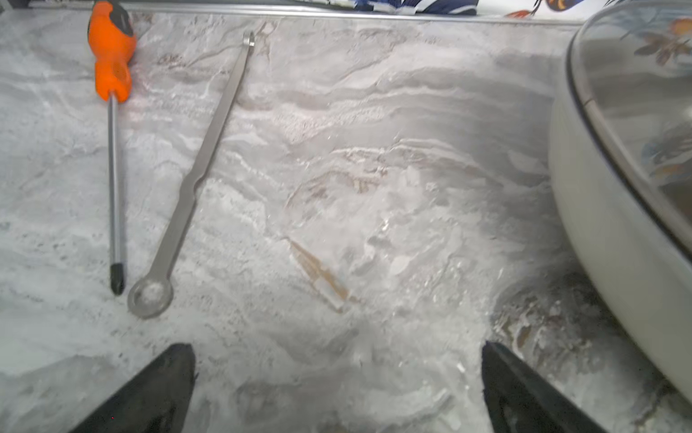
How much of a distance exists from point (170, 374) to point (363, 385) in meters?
0.090

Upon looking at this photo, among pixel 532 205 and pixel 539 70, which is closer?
pixel 532 205

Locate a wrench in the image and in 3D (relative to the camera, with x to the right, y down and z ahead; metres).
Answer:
(198, 177), at (-0.097, -0.025, 0.194)

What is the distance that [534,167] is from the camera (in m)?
0.239

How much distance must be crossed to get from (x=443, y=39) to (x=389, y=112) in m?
0.151

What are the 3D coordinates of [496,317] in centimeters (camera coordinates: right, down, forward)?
(8.3, 5.1, 17.5)

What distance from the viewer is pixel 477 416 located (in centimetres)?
14.9

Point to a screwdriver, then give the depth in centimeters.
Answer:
(113,120), 20.4 centimeters

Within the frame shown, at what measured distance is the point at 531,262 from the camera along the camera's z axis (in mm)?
195

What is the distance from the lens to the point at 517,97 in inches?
11.33

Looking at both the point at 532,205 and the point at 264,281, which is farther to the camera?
the point at 532,205

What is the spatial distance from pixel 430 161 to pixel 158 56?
0.845 feet

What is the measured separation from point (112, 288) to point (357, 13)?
0.347 meters

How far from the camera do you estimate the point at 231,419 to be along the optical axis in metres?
0.137

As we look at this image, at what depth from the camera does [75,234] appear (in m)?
0.170

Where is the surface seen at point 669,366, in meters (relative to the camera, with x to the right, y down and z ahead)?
(0.128, 0.055, 0.129)

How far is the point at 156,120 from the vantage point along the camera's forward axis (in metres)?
0.222

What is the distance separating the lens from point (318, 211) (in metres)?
0.197
